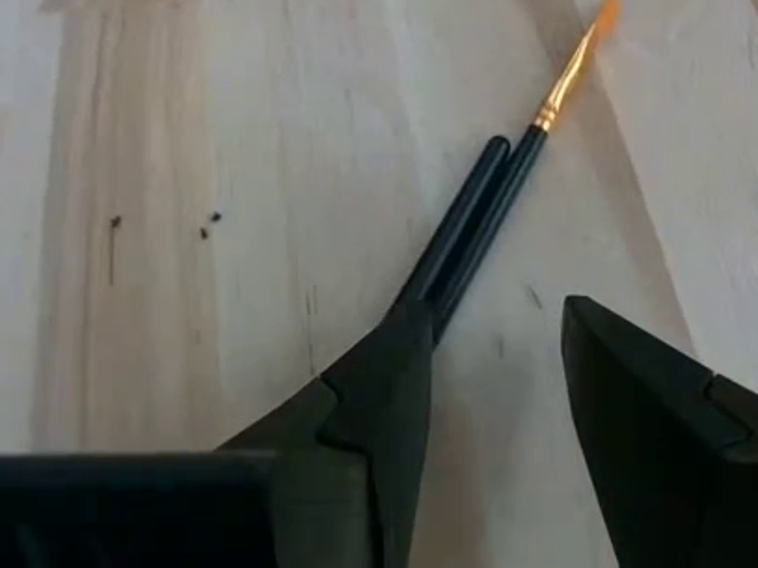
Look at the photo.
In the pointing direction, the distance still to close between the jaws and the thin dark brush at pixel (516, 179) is 1.0 in.
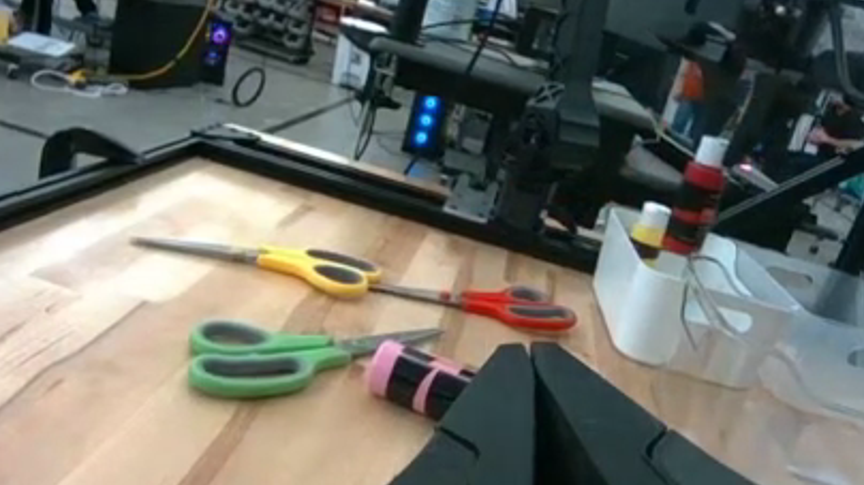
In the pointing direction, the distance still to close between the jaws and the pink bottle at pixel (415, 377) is 10.2 in.
